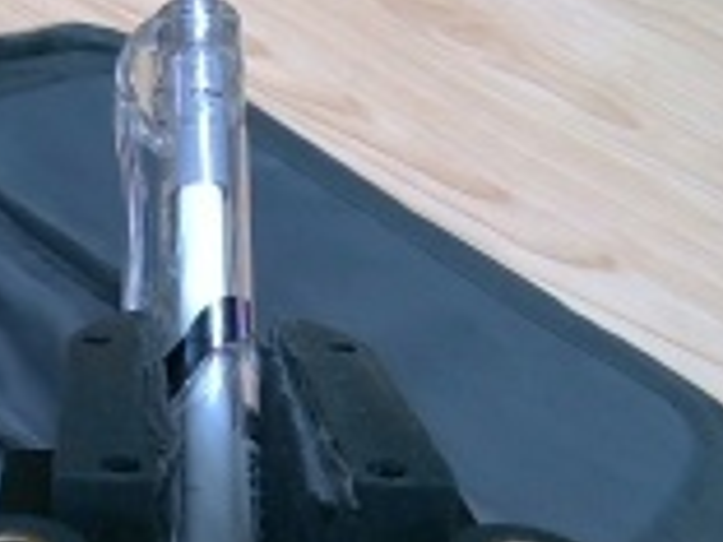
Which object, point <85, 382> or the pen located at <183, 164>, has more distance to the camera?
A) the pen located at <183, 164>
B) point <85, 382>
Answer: A)
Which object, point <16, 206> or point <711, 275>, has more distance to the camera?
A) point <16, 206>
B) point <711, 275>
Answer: B)
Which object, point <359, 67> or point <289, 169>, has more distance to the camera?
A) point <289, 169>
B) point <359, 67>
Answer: B)
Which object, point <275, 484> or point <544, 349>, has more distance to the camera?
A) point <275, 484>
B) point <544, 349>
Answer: B)
